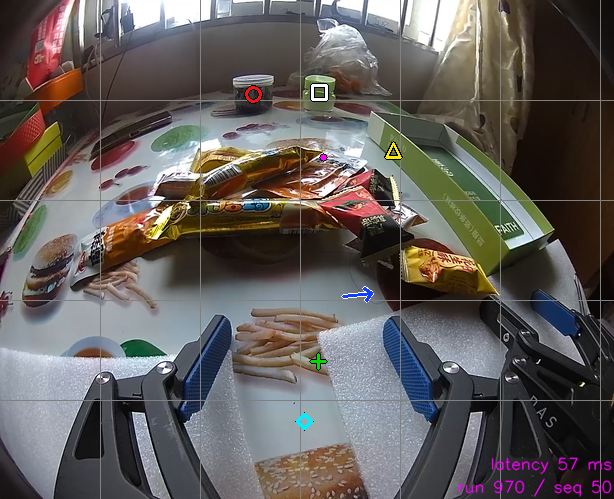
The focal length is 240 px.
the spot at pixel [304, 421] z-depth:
9.2 cm
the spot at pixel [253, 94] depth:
31.4 cm
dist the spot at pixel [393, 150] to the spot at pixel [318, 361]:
23.8 cm
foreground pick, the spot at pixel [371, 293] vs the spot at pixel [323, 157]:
the spot at pixel [371, 293]
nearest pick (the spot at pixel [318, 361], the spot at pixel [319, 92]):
the spot at pixel [318, 361]
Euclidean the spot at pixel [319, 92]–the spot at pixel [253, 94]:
10.7 cm
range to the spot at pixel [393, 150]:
24.0 cm
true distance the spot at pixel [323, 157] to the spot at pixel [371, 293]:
15.3 cm
